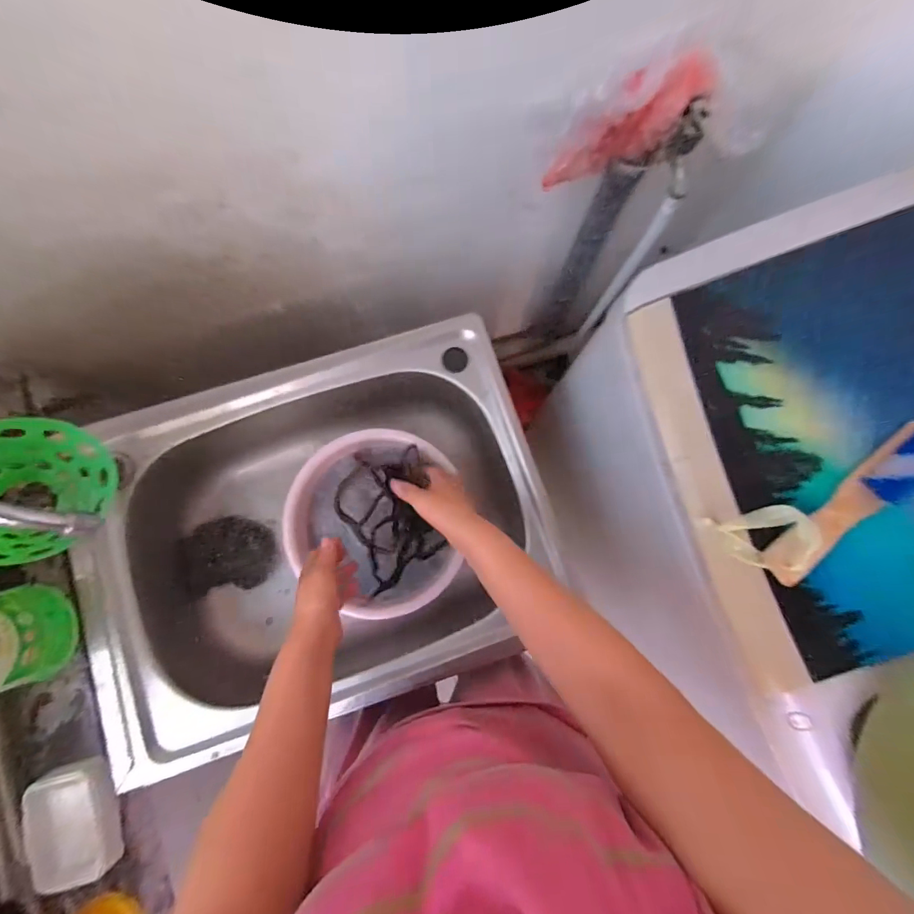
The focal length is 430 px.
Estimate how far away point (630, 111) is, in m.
0.498
